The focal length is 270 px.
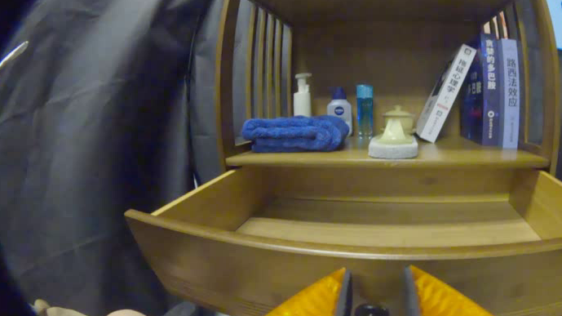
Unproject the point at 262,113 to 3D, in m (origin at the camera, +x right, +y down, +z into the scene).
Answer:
(-0.046, -0.112, 0.589)

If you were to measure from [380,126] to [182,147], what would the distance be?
645 mm

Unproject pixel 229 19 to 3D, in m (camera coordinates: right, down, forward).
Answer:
(-0.120, -0.282, 0.424)

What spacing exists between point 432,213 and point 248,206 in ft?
1.10

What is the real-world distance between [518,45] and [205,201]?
0.63 m

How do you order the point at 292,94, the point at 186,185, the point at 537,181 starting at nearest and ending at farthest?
the point at 537,181, the point at 292,94, the point at 186,185

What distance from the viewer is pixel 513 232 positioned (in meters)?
0.28

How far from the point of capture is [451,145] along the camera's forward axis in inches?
17.30

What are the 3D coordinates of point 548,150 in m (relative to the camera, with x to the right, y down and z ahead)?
(0.395, -0.020, 0.252)

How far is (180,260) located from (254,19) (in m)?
0.53

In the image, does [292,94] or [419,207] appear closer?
[419,207]

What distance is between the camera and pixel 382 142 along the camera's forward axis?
36.9cm

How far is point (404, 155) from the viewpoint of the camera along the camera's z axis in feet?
1.16

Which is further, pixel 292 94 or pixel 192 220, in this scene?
pixel 292 94

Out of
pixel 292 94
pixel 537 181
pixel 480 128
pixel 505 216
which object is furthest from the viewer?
pixel 292 94

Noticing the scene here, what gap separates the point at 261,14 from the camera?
56.2 centimetres

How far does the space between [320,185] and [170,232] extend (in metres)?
0.36

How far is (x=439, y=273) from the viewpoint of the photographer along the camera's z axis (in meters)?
0.13

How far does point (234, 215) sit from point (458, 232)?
0.37m

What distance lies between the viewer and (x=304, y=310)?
96 millimetres

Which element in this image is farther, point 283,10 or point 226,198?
point 283,10

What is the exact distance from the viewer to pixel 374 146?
37.0 cm

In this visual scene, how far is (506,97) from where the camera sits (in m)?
0.35
